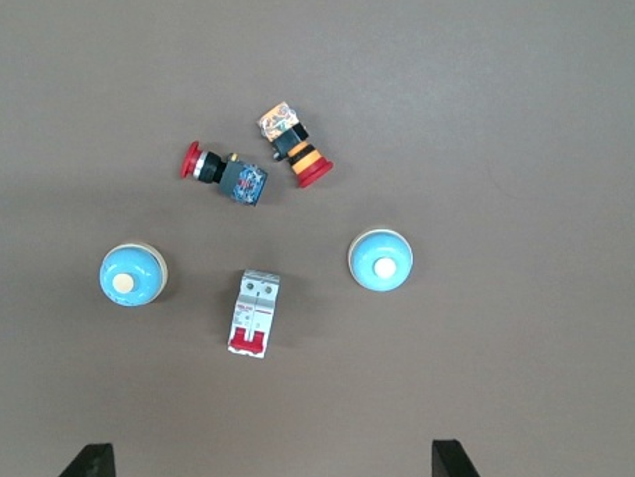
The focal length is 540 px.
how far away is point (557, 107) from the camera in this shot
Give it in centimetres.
52.6 centimetres
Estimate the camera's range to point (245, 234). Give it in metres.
0.542 metres
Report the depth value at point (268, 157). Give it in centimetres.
52.8 centimetres
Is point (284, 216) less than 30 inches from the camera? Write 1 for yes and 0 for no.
1
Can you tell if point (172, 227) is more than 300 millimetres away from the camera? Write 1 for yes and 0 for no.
1
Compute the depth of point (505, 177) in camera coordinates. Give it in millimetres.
537 millimetres
